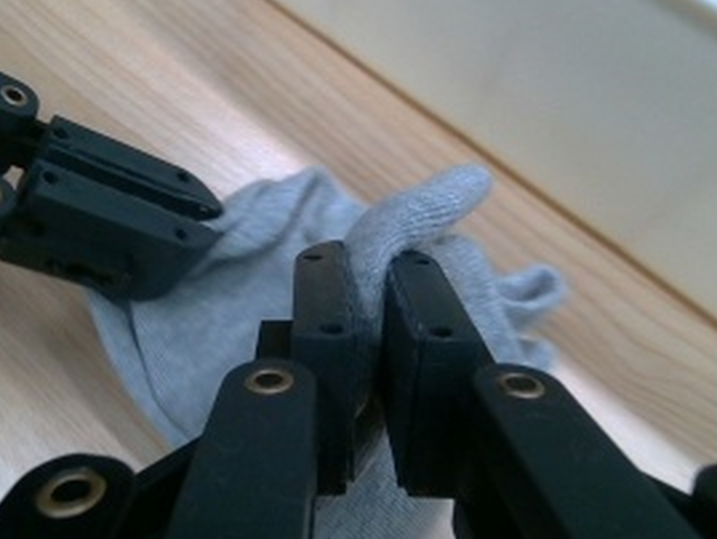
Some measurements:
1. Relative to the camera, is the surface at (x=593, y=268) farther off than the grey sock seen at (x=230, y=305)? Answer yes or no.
yes
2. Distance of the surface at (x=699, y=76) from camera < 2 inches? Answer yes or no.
no
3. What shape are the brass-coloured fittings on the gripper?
round rings
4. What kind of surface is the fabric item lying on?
a wood-grain surface
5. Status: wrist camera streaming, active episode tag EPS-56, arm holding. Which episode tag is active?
EPS-56
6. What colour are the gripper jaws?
black
